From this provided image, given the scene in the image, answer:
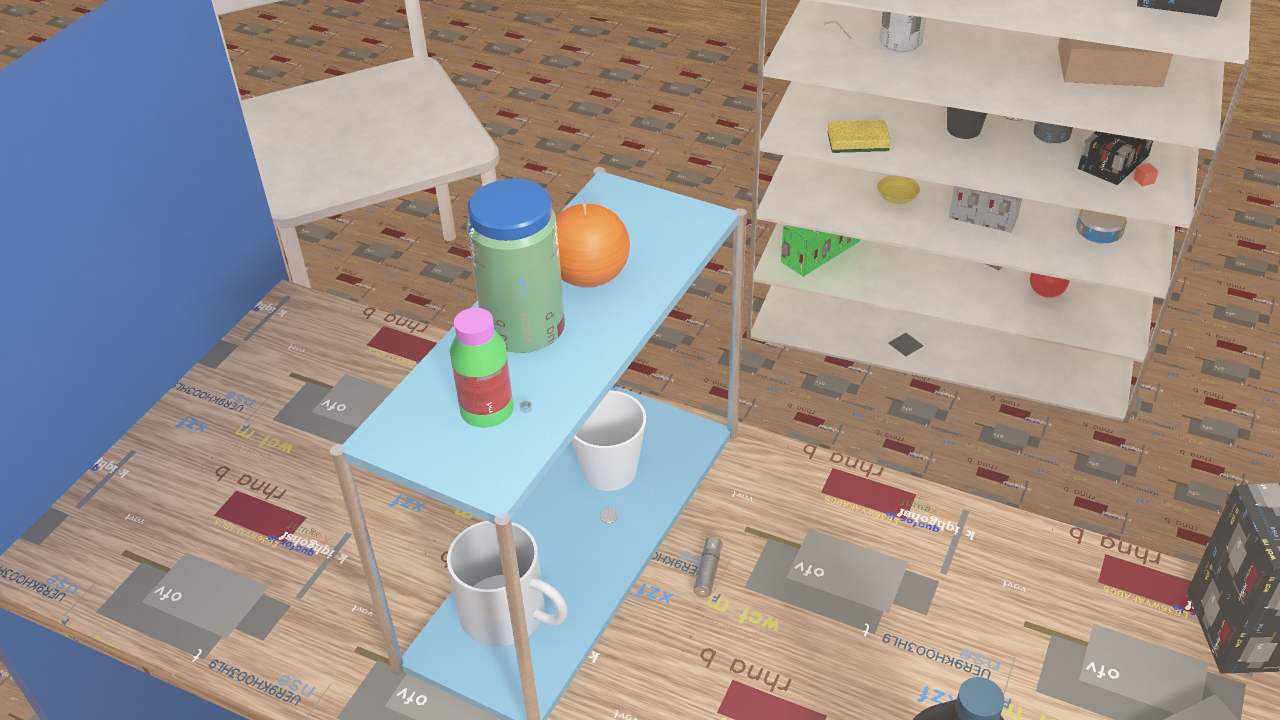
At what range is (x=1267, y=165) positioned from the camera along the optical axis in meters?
3.055

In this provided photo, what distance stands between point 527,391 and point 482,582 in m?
0.311

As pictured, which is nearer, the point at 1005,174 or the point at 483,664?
the point at 483,664

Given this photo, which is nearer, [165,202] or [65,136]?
[65,136]

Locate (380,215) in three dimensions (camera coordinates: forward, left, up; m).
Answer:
(3.001, 0.606, 0.338)

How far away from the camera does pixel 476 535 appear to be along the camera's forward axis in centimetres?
125.7

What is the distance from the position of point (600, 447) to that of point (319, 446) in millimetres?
353

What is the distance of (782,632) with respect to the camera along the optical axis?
1268 mm

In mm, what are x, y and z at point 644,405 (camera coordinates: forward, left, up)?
(1484, -5, -53)

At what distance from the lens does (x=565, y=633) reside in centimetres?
126.1

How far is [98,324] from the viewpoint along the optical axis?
55.12 inches

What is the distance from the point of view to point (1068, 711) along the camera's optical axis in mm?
1197

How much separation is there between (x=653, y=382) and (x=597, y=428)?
1168mm

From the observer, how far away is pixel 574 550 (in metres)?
1.334

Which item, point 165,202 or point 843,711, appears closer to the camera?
point 843,711

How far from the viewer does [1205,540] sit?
88.77 inches

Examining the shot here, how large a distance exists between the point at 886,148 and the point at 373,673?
4.762 feet
